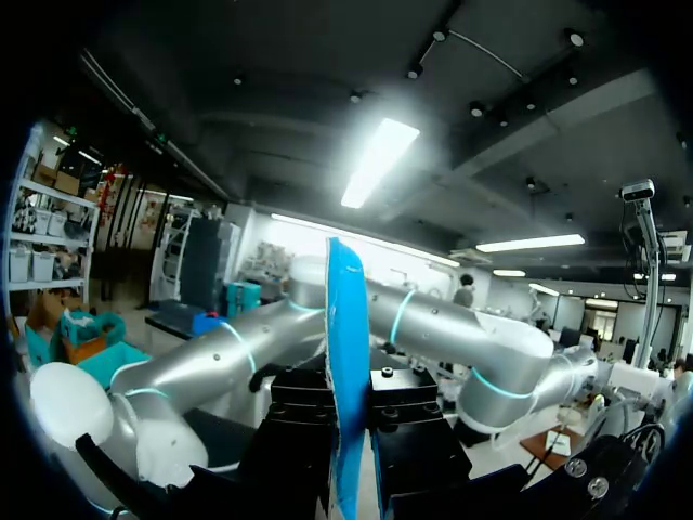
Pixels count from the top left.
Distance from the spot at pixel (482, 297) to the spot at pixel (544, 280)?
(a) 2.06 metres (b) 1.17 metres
a
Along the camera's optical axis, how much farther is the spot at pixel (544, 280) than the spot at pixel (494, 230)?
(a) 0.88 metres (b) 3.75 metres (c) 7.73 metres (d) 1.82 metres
a
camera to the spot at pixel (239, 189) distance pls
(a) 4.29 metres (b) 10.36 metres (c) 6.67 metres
a
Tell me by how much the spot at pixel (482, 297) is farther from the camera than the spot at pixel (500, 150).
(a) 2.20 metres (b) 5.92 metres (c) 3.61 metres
c
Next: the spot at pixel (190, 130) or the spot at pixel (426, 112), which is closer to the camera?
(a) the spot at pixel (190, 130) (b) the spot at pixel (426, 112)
b
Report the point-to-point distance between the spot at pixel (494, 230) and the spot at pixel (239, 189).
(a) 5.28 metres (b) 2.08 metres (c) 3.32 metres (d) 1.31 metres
a
